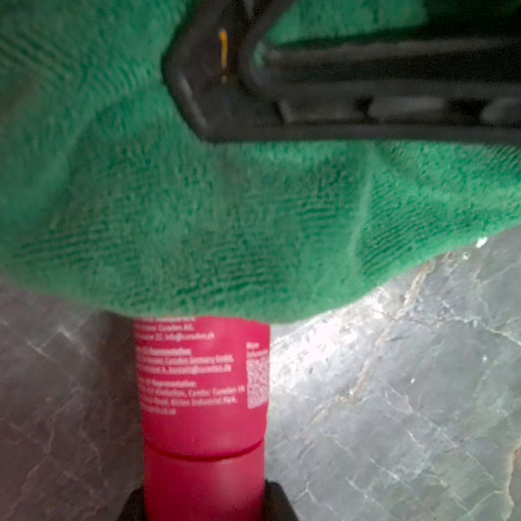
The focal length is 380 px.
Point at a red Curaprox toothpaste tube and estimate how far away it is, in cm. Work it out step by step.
Position in the image: (203, 358)
Edge pixels: (144, 441), (263, 441)
Apparent span = 263 - 144 = 119 px
Actual span: about 2.5 cm
Distance from the camera = focal length * actual span / apparent span = 380 * 2.5 / 119 = 8.0 cm
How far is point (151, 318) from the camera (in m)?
0.077
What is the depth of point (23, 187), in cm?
7.5
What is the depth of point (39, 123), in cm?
7.1
